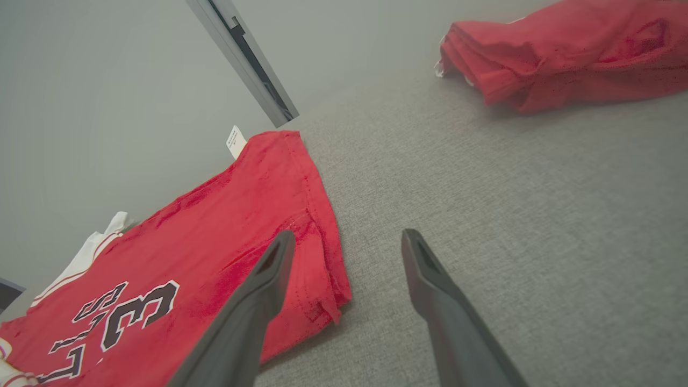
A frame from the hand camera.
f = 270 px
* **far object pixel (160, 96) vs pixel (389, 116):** pixel (160, 96)
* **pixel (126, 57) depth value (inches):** 20.6
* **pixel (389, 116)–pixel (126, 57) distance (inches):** 23.7
